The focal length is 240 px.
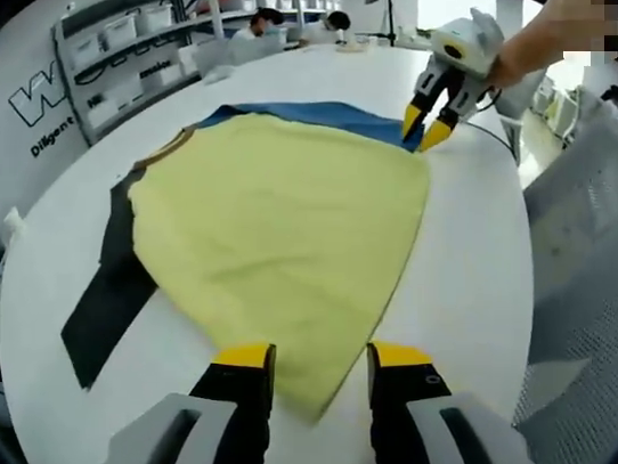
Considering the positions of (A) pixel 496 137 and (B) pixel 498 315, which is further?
(A) pixel 496 137

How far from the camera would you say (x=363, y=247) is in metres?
0.184

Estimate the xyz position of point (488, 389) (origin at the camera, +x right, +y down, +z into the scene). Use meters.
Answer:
(0.116, 0.101, 0.098)

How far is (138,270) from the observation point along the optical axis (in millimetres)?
184

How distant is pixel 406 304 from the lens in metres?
0.150

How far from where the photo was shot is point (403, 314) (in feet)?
0.479

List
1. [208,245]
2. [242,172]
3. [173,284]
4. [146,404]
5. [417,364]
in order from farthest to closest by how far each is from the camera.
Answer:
[242,172] > [208,245] > [173,284] > [146,404] > [417,364]

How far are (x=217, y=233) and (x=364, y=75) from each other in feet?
2.069

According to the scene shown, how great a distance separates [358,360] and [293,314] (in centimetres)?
5.2

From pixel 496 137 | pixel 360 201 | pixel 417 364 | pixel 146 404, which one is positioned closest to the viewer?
pixel 417 364

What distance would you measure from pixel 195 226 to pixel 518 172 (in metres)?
0.409

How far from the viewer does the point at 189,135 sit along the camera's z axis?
0.376 meters

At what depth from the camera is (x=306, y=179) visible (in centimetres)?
24.2

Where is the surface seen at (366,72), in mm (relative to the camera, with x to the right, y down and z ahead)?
(173, -492, 613)

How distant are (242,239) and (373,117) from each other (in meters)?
0.281

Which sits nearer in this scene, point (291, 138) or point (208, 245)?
point (208, 245)

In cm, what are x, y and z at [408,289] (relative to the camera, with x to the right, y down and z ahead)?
(7.0, 4.0, 15.7)

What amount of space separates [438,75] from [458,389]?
1.081ft

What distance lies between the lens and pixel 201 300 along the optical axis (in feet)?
0.526

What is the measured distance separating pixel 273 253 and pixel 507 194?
0.883ft

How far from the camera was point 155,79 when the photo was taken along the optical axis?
1.576m

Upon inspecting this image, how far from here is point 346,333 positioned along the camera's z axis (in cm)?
14.1

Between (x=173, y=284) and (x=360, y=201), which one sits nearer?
(x=173, y=284)
